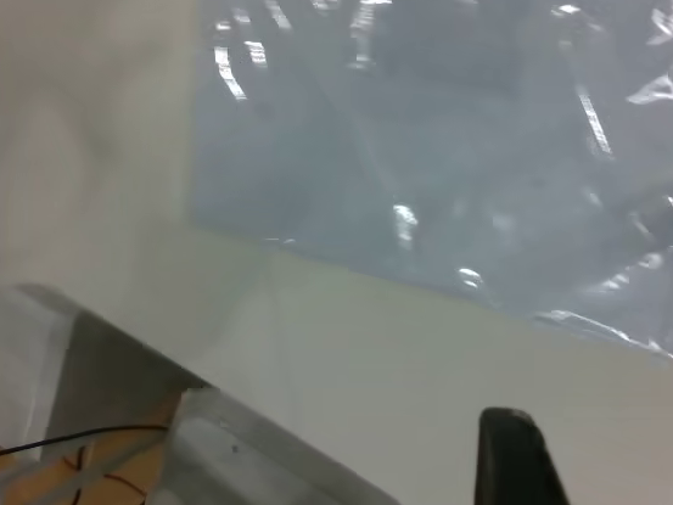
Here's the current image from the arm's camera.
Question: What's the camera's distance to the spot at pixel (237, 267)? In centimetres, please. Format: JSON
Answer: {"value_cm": 50.0}

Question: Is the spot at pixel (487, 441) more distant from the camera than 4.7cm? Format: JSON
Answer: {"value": true}

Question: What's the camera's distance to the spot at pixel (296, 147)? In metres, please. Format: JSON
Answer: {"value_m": 0.462}

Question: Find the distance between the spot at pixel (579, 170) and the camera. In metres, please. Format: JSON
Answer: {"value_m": 0.388}

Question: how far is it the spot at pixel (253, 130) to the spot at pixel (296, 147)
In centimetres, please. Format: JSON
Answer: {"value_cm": 3.2}

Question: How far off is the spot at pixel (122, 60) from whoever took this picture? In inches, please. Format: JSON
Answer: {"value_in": 20.1}

